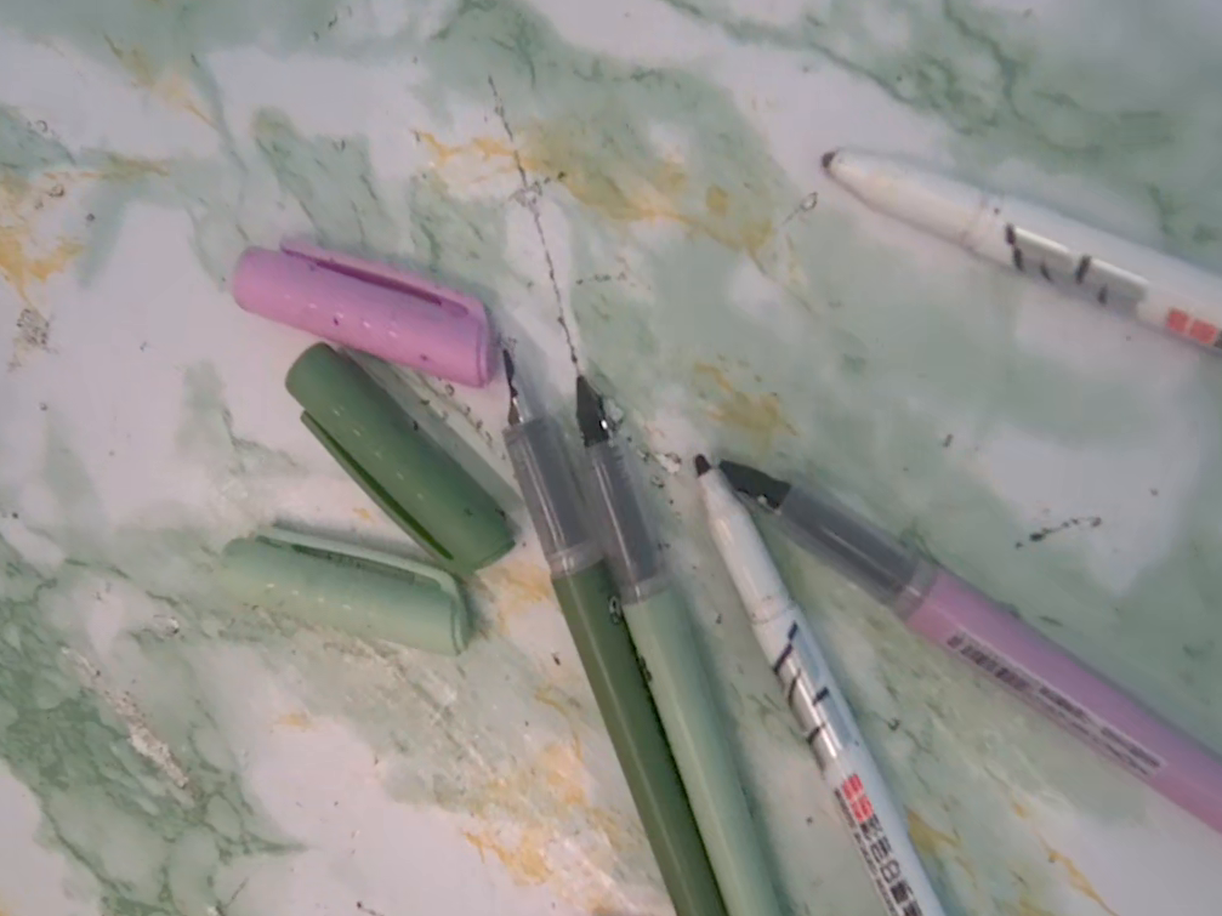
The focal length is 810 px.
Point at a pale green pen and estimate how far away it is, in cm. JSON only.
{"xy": [651, 599], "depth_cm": 16.4}
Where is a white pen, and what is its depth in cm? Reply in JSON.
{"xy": [820, 710], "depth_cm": 16.0}
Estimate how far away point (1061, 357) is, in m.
0.150
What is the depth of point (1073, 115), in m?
0.145
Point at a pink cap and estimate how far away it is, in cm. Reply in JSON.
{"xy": [319, 290], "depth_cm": 16.9}
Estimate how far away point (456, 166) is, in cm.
17.0
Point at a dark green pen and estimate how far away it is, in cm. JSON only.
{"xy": [538, 437], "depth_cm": 16.6}
